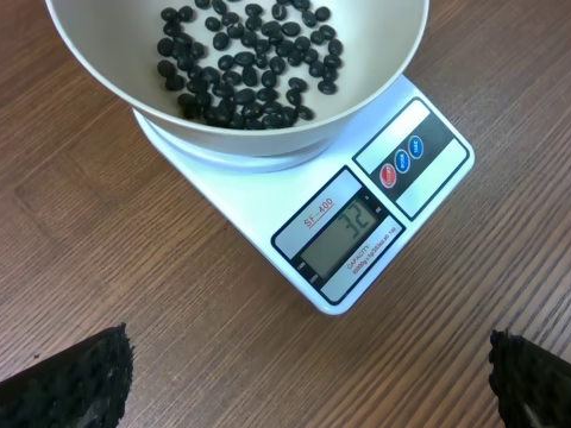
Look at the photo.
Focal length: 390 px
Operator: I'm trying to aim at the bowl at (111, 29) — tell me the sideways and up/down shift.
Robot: 0.105 m left / 0.072 m up
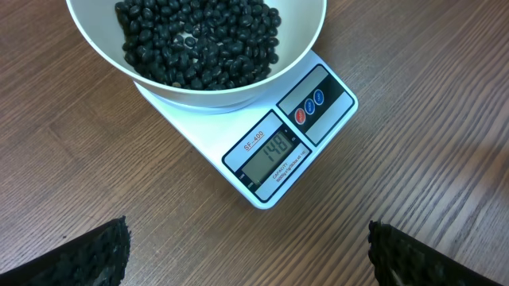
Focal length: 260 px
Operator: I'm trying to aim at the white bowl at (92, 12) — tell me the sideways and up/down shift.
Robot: 0.106 m left / 0.076 m up
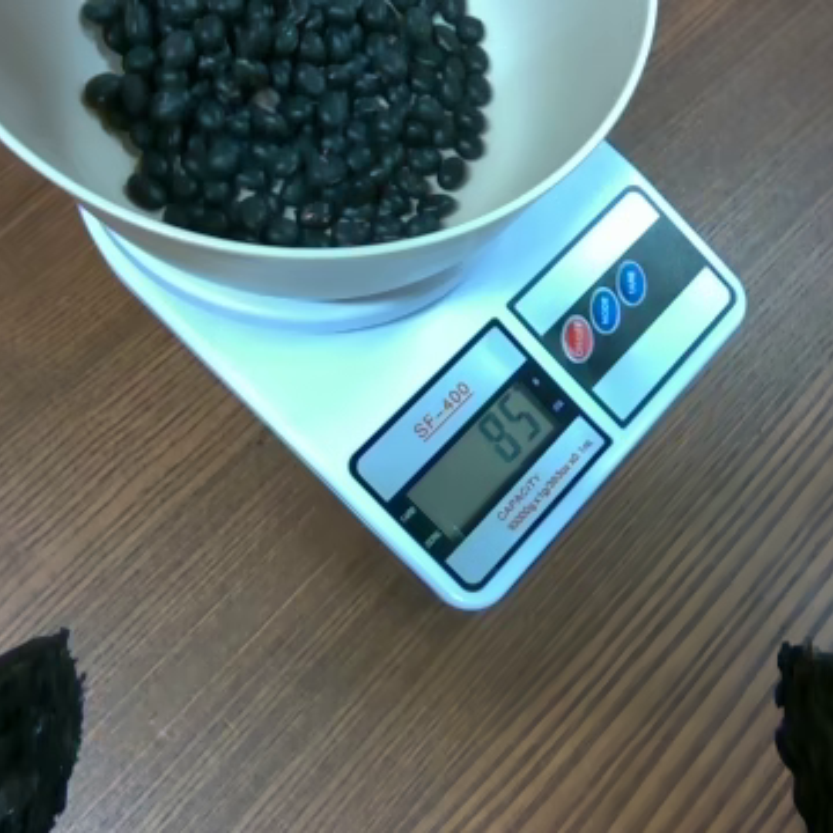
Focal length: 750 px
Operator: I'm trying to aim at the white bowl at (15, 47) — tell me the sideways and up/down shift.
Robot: 0.106 m left / 0.074 m up
